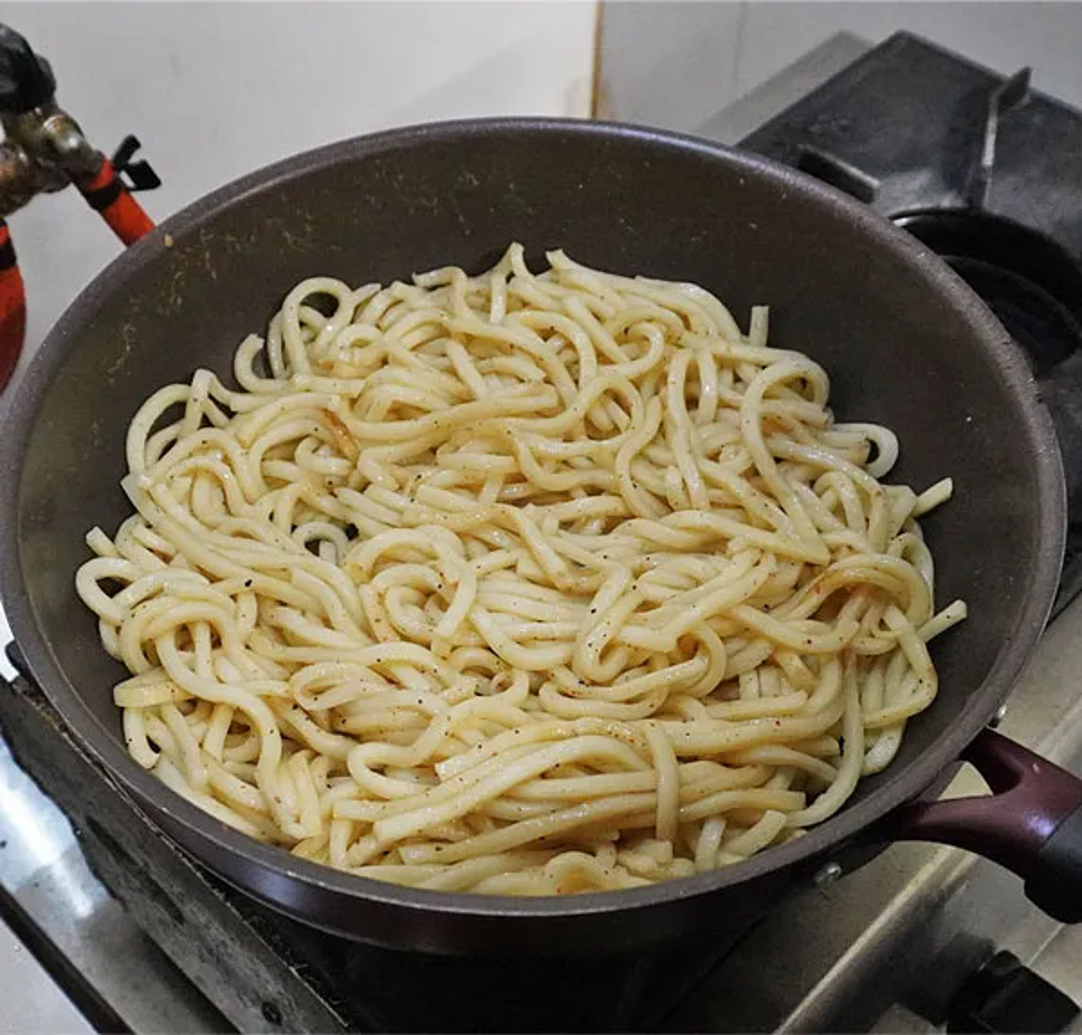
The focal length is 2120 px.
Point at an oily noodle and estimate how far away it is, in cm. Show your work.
Position in the image: (518, 585)
Edges: (85, 570), (958, 606)
Span in pixels = sqrt((958 - 85)^2 + (606 - 570)^2) = 874 px
Actual span ≈ 27.5 cm
Distance = focal length * actual span / span in pixels = 2120 * 27.5 / 874 = 66.7 cm
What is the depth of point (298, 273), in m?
0.73
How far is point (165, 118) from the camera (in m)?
0.89
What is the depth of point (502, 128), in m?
0.72
